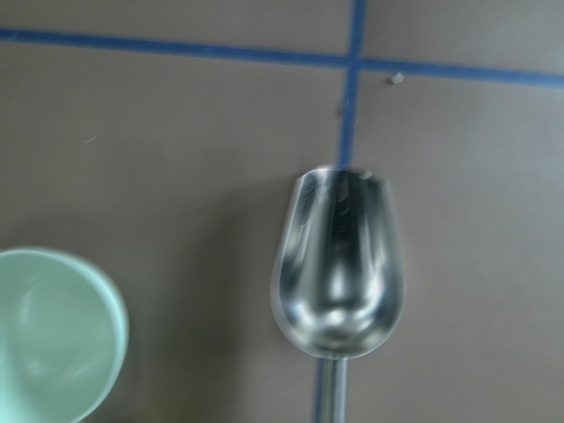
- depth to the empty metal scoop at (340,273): 322 mm
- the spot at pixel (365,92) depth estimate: 344 mm
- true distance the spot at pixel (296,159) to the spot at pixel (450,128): 133 mm
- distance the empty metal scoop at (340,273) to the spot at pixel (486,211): 138 mm
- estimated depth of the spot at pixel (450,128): 345 mm
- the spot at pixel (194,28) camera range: 344 mm
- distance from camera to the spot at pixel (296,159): 346 mm
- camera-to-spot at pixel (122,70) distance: 344 mm
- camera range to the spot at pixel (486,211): 346 mm
